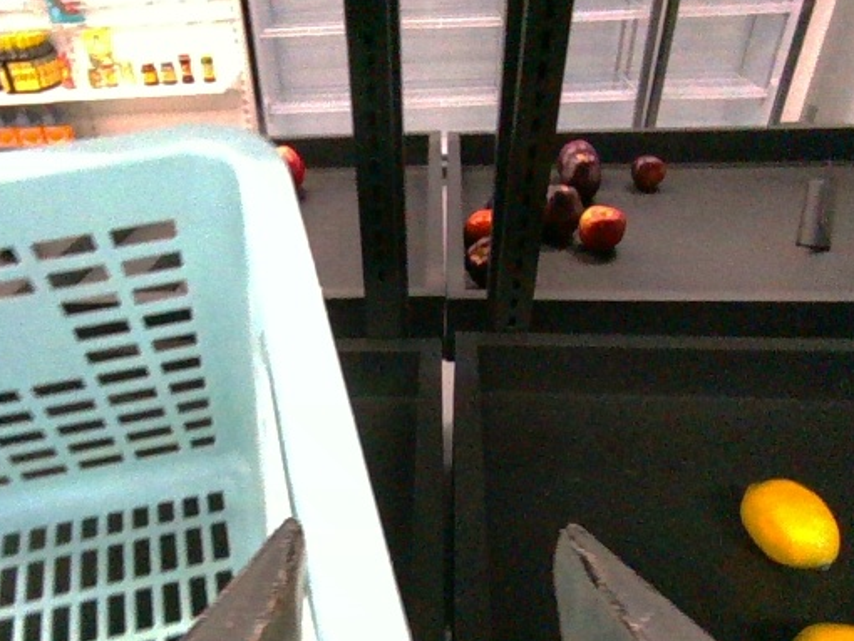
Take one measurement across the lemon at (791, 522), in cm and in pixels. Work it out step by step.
Real size ≈ 7.0 cm
Edge pixels: (763, 551), (818, 496)
Size in pixels = √((818 − 763)² + (551 − 496)²) = 78 px
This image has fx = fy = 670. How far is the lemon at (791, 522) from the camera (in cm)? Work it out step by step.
Distance = focal length × real size / size in pixels = 670 × 7.0 / 78 = 60.1 cm
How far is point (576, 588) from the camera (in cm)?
9.1
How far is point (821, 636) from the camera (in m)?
0.501
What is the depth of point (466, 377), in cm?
74.2
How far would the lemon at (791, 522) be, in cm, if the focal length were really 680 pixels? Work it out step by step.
Distance = focal length × real size / size in pixels = 680 × 7.0 / 78 = 61.0 cm
